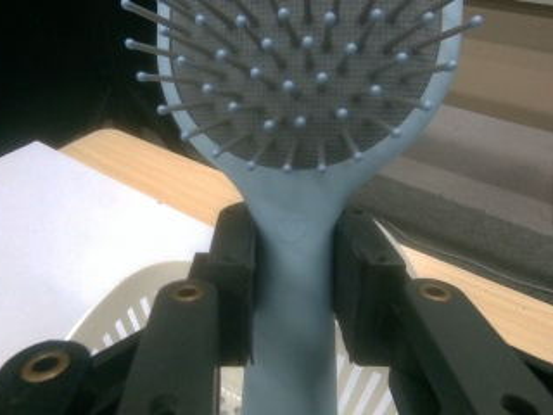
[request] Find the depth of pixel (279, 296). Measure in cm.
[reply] About 9.1 centimeters
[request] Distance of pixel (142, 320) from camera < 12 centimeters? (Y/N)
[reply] N
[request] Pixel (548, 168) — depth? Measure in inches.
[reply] About 68.6 inches
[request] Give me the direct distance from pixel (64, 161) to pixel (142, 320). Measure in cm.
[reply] About 29.9 centimeters
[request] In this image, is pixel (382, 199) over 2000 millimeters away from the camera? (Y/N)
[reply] N
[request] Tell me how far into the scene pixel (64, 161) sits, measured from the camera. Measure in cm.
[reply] About 41.0 centimeters
